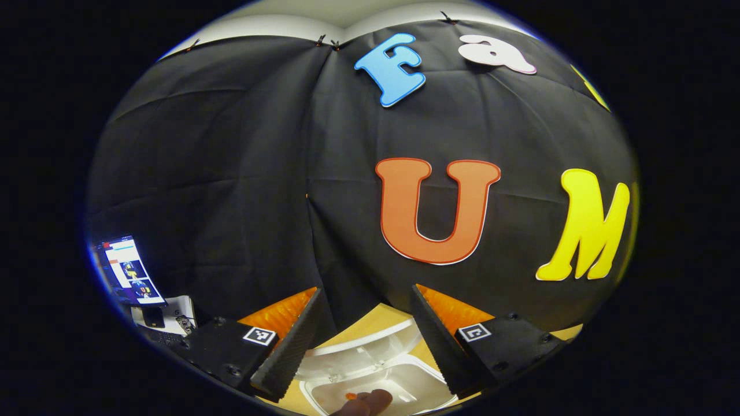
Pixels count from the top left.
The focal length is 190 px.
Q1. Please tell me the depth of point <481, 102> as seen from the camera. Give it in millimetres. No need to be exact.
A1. roughly 325 mm

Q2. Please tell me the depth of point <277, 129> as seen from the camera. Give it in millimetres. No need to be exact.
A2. roughly 499 mm

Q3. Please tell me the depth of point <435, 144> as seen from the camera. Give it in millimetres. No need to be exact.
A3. roughly 408 mm

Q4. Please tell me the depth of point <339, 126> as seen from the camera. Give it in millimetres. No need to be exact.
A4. roughly 549 mm

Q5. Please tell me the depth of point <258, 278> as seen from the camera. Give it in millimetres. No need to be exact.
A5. roughly 526 mm

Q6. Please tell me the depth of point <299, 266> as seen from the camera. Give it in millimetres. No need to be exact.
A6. roughly 598 mm

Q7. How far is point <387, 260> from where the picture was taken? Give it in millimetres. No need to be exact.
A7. roughly 503 mm

